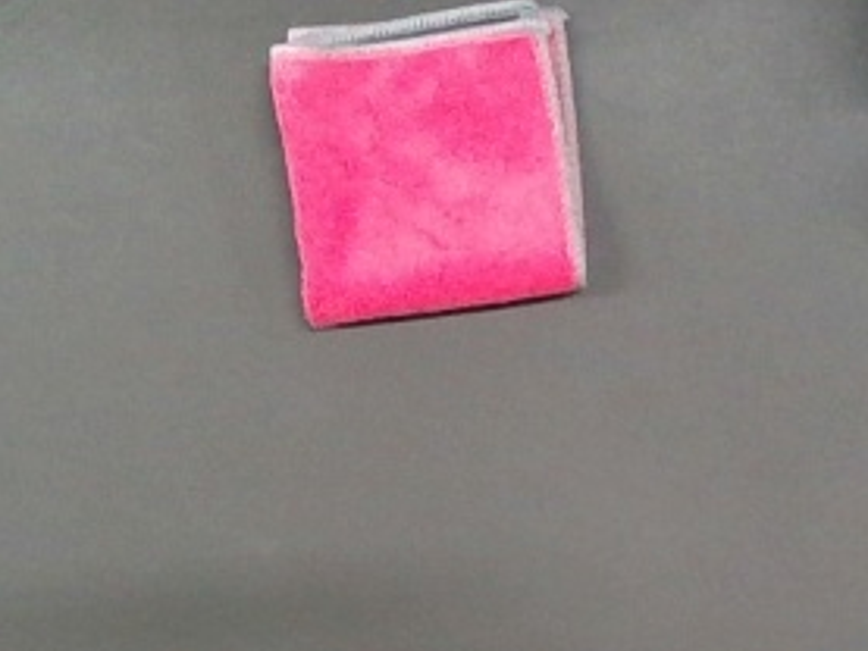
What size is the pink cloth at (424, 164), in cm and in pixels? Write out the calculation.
Real span ≈ 12.1 cm
Edge pixels: (290, 181), (576, 145)
Span in pixels = √((576 - 290)² + (181 - 145)²) = 288 px
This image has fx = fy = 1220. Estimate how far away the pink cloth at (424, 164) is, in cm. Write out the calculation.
Depth = focal length · real span / span in pixels = 1220 · 12.1 / 288 = 51.3 cm
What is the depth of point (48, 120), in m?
0.518
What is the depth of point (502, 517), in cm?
55.5
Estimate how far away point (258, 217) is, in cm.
52.6
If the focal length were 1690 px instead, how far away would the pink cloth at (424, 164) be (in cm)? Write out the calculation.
Depth = focal length · real span / span in pixels = 1690 · 12.1 / 288 = 71.0 cm
